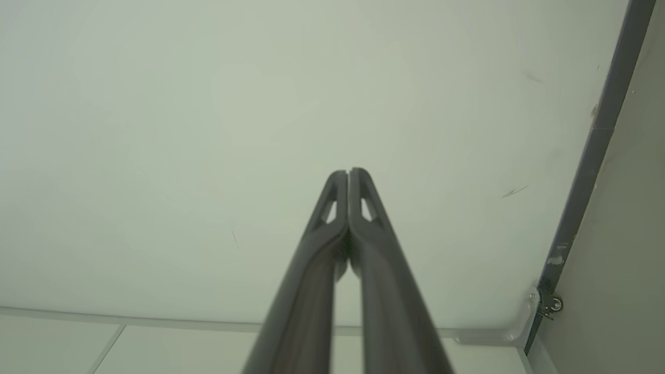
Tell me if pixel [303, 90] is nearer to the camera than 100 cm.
Yep
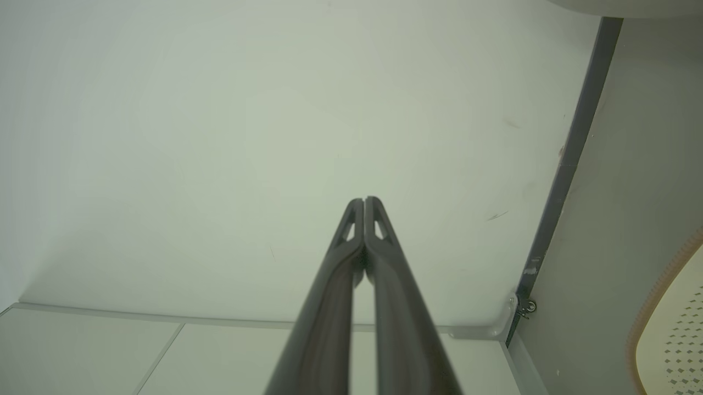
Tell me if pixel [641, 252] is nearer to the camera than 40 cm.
Nope
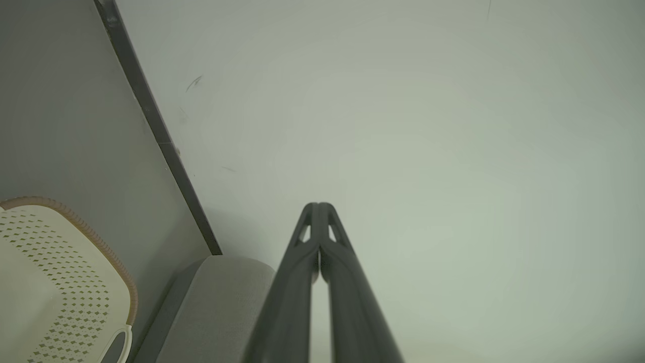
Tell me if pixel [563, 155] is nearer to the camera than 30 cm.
Nope
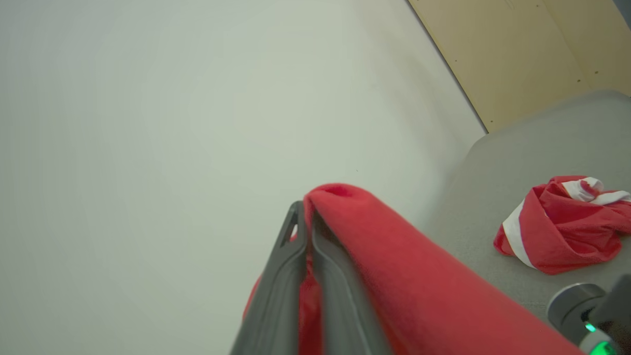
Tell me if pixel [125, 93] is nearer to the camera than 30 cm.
Nope
